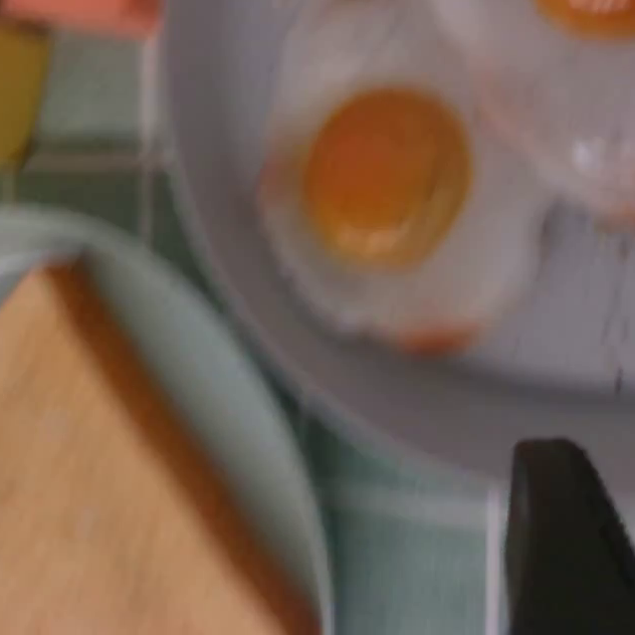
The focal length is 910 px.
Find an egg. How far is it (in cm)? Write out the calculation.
Position in the image: (401, 204)
Endpoints: (297, 14), (474, 337)
Apparent size = √((474 - 297)² + (337 - 14)²) = 368 px
Actual size ≈ 8.7 cm
Depth = focal length · actual size / apparent size = 910 · 8.7 / 368 = 21.5 cm
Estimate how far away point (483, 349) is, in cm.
20.3
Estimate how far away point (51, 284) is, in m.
0.239
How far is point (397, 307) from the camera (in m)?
0.207
